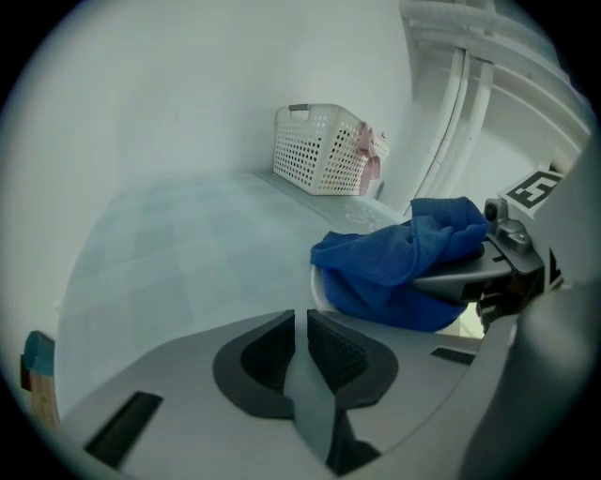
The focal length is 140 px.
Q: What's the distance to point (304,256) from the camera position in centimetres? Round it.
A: In camera coordinates, point (304,256) has a depth of 18cm.
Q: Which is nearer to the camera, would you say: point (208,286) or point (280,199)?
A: Measured from the camera, the closer of point (208,286) and point (280,199) is point (208,286).
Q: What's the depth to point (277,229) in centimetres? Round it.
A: Measured from the camera, point (277,229) is 21cm away.
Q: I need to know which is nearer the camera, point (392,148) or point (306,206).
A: In the comparison between point (392,148) and point (306,206), the closer to the camera is point (306,206).
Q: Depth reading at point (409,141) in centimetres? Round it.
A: In this image, the depth of point (409,141) is roughly 80cm.
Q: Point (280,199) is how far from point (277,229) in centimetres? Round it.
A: The distance of point (277,229) from point (280,199) is about 12cm.
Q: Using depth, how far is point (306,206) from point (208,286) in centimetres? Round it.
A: The real-world distance between point (306,206) and point (208,286) is approximately 24cm.
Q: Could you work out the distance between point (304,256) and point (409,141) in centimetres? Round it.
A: The Euclidean distance from point (304,256) to point (409,141) measures 132cm.
